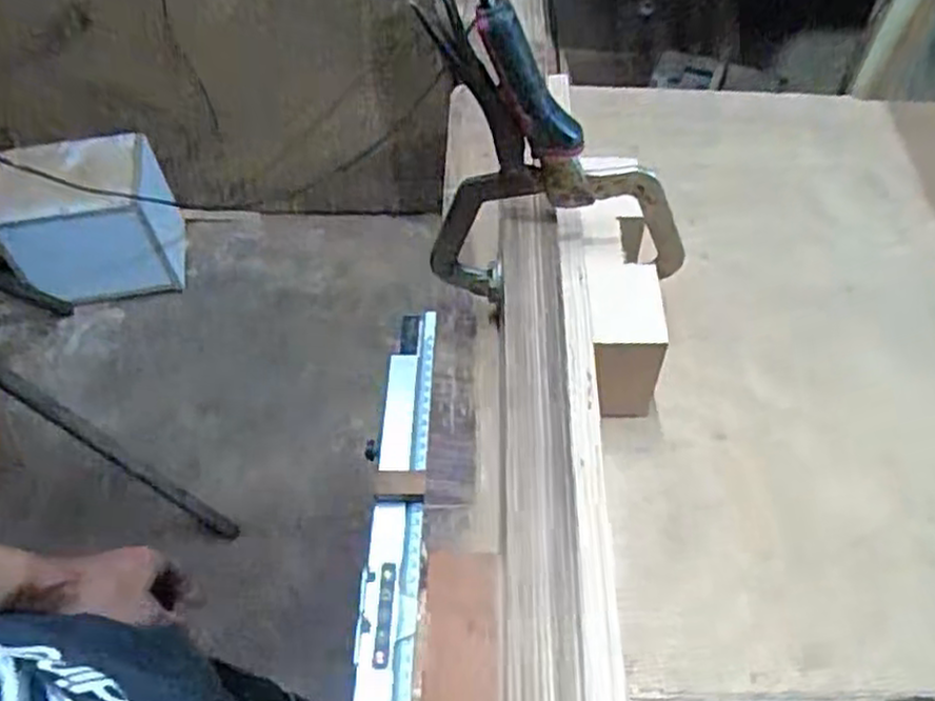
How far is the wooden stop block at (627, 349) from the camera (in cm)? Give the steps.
Opposite edges: (622, 263), (638, 417)
Physical span ≈ 10.4 cm
Span in pixels = √((638 − 622)² + (417 − 263)²) = 155 px
Focal length ≈ 780 px
Depth = focal length × physical span / span in pixels = 780 × 10.4 / 155 = 52.3 cm
